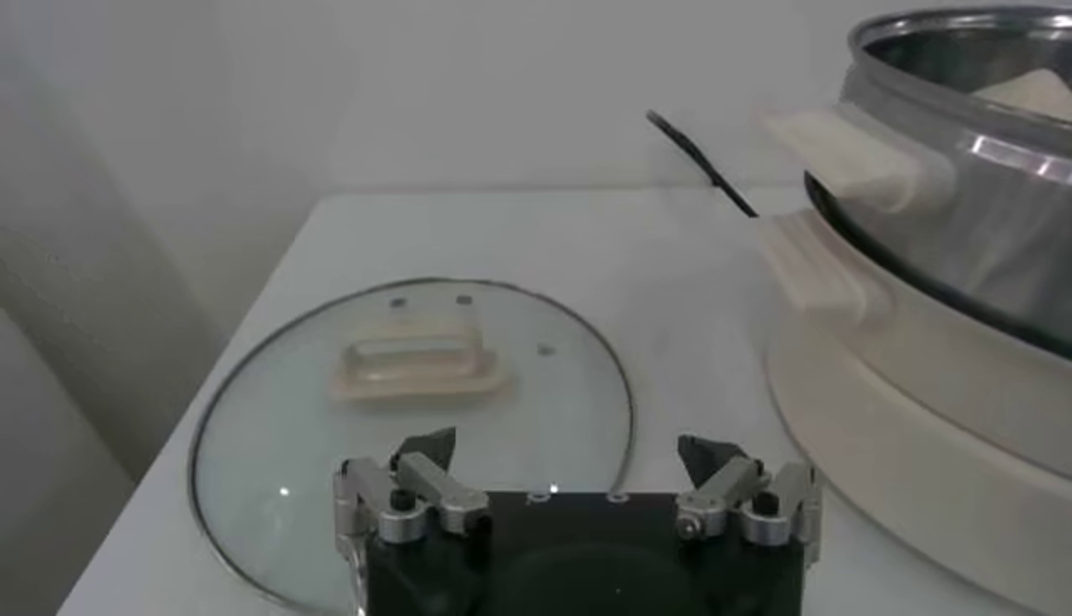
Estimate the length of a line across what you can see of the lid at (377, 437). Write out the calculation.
Actual size: about 27.9 cm
Endpoints: (198, 520), (601, 336)
Size in pixels = sqrt((601 - 198)^2 + (520 - 336)^2) = 443 px
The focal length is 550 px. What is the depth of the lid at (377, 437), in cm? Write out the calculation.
Distance = focal length * actual size / size in pixels = 550 * 27.9 / 443 = 34.6 cm
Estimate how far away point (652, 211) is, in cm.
58.2
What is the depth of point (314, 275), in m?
0.49
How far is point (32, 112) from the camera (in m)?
0.55
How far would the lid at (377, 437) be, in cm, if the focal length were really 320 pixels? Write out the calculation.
Distance = focal length * actual size / size in pixels = 320 * 27.9 / 443 = 20.2 cm
